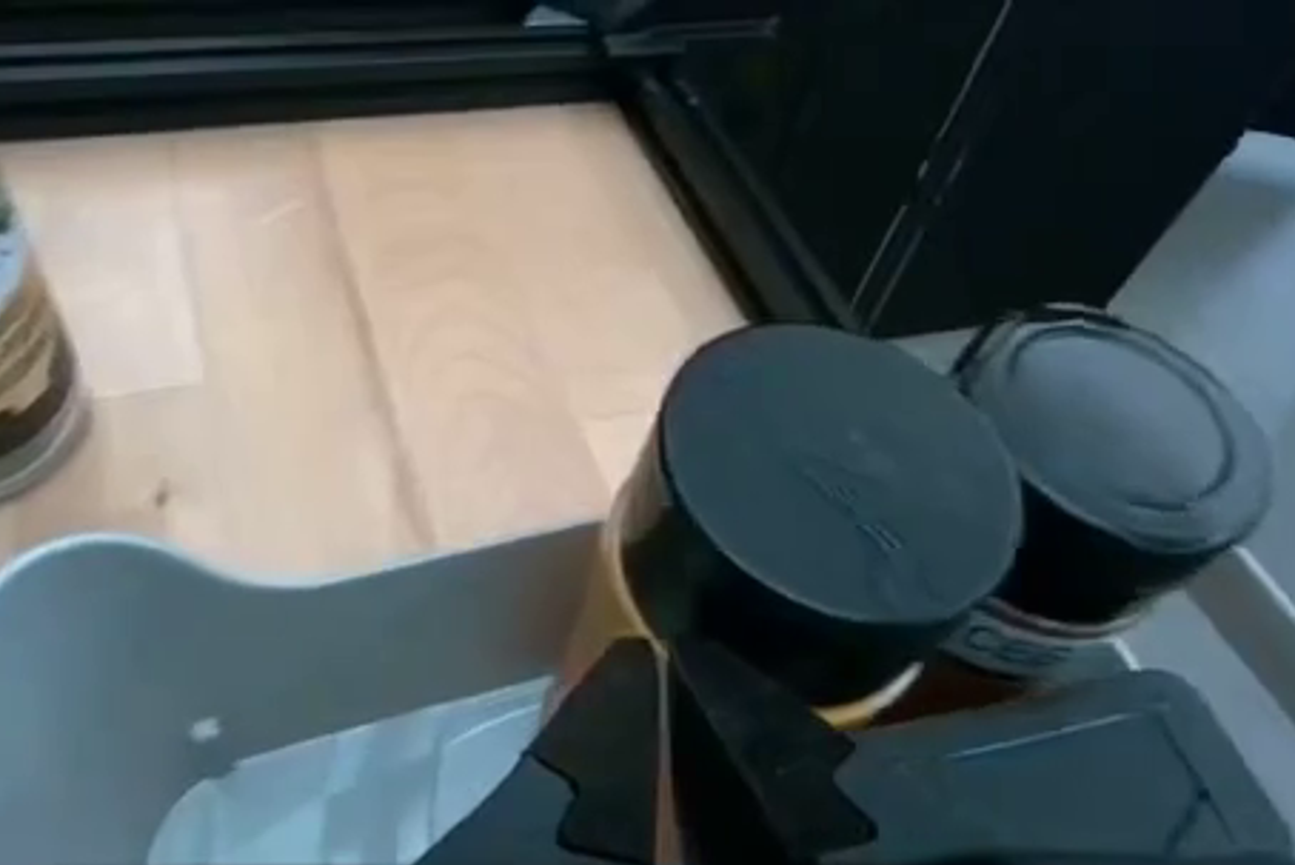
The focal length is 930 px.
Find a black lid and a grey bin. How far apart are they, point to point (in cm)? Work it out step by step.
Black lid: pixel (822, 518), depth: about 10.5 cm
Grey bin: pixel (118, 646), depth: about 14.2 cm
Gap in the image plane: about 10.0 cm
Depth gap = 14.2 - 10.5 = 3.7 cm
Straight-line distance = sqrt(gap in the image plane^2 + depth gap^2) = sqrt(10.0^2 + 3.7^2) = 10.7 cm
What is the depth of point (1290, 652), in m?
0.144
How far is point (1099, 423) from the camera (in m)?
0.127
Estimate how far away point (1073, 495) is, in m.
0.120
